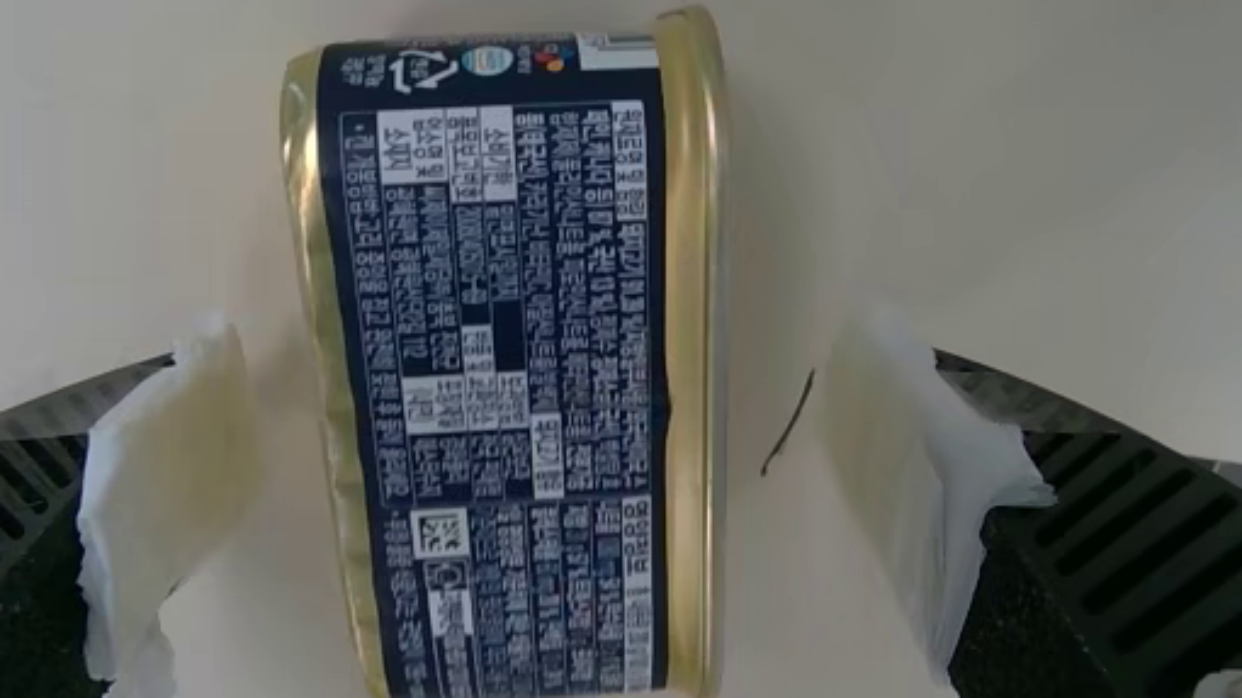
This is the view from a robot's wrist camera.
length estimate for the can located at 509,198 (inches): 3.3
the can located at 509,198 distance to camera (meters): 0.105
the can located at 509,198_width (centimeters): 4.8
